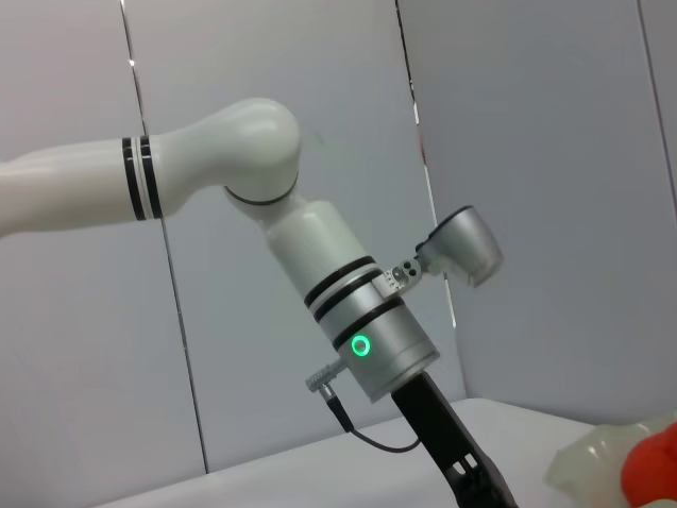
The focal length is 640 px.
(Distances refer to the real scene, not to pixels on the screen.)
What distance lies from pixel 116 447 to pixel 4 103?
449 mm

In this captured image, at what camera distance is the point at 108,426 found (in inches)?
32.19

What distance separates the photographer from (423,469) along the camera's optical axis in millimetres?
700

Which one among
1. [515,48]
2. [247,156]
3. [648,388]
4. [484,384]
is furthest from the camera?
[484,384]

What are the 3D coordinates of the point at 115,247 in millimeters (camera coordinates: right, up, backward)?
(-287, 9, -837)

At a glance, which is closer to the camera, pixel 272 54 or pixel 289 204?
pixel 289 204

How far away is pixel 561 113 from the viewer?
74.5 centimetres

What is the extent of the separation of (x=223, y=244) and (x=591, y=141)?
0.483m

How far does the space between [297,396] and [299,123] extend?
39.4 centimetres

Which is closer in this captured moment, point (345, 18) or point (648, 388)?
point (648, 388)

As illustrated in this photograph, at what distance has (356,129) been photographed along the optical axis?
0.975 m

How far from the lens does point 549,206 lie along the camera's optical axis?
778 mm

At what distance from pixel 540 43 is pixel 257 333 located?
0.518 metres

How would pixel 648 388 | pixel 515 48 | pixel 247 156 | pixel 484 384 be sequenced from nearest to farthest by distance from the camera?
1. pixel 247 156
2. pixel 648 388
3. pixel 515 48
4. pixel 484 384

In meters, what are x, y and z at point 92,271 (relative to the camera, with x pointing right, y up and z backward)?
(-0.311, -0.022, -0.826)

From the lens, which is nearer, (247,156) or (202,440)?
(247,156)

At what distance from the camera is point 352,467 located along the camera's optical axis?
2.473 feet

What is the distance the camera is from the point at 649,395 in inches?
26.80

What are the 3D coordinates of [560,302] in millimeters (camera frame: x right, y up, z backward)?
(269, -59, -781)

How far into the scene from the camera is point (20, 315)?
2.604 ft

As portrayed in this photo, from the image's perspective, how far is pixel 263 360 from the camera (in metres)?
0.891

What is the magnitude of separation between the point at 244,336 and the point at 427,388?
1.492ft

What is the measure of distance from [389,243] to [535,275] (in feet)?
0.779
